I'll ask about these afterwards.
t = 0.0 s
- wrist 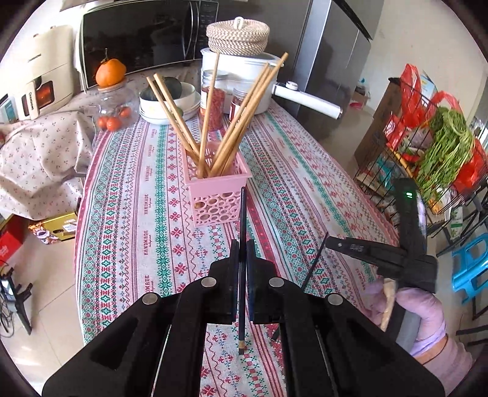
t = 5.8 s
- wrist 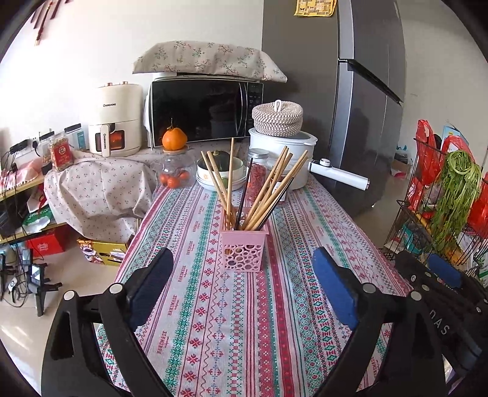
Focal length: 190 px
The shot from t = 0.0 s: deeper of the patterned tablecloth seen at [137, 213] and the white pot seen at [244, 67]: the white pot
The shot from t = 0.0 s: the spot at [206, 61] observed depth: 386 millimeters
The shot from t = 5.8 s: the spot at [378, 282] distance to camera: 285 millimeters
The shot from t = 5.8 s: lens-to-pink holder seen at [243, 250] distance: 305 millimeters
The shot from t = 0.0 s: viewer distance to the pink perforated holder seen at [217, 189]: 221 millimeters
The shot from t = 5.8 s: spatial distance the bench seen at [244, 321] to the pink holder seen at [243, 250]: 117 millimeters
